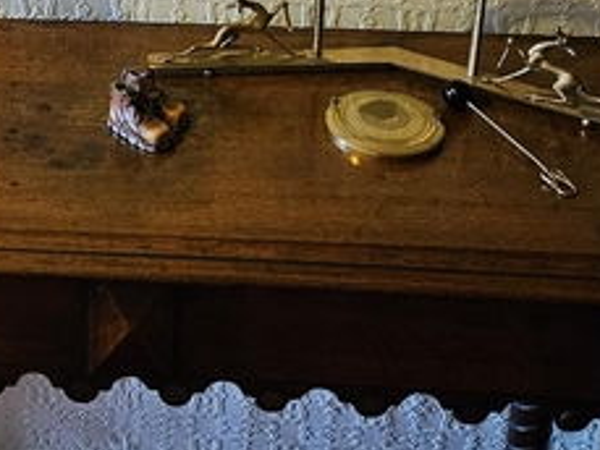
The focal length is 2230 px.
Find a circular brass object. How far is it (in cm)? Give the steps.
Position in the image: (383, 124)
Edges: (326, 119), (444, 132)
Span in the image = √((444 − 326)² + (132 − 119)²) = 119 px
Real span ≈ 10.5 cm
Distance from the camera = focal length × real span / span in the image = 2230 × 10.5 / 119 = 196.8 cm
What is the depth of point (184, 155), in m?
1.950
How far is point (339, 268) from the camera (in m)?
1.834
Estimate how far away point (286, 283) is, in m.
1.830
